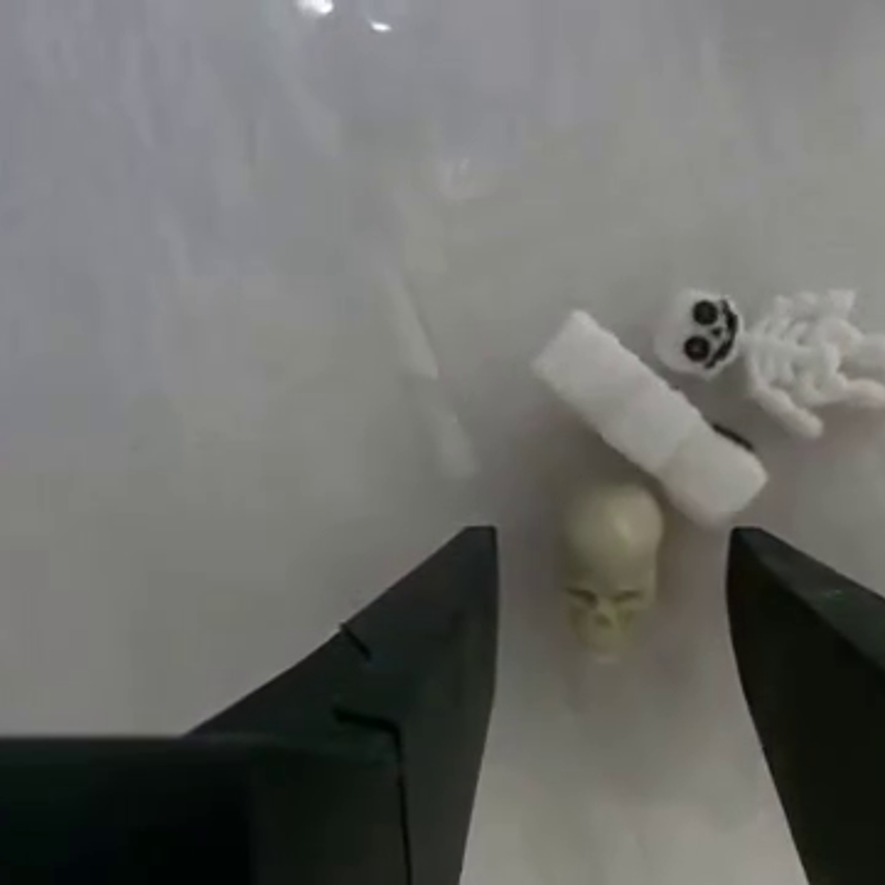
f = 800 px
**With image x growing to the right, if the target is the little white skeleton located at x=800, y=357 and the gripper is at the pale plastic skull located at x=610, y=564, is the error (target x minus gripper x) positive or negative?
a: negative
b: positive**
b

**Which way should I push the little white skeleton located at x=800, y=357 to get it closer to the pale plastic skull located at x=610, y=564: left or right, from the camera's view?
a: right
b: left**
b

